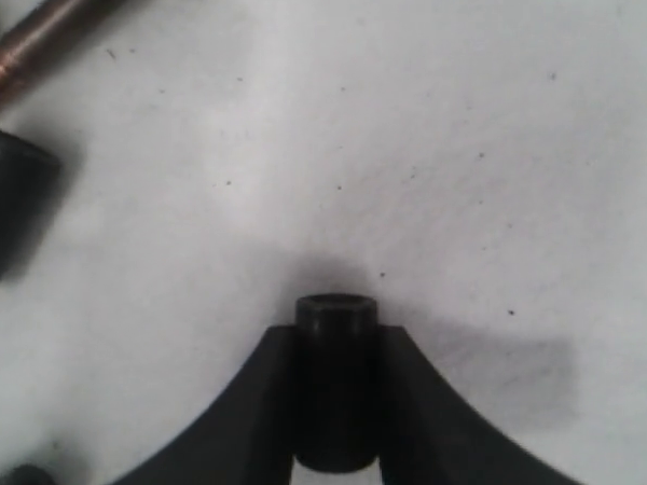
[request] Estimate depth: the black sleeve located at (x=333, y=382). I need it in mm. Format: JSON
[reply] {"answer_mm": 103}
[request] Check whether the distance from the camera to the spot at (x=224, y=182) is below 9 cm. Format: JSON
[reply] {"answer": false}
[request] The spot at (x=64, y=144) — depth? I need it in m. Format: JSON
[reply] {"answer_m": 0.114}
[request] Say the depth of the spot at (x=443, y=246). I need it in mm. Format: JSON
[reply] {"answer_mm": 119}
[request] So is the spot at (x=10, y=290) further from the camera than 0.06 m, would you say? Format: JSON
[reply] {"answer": true}
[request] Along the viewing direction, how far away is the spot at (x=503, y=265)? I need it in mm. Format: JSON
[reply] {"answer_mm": 120}
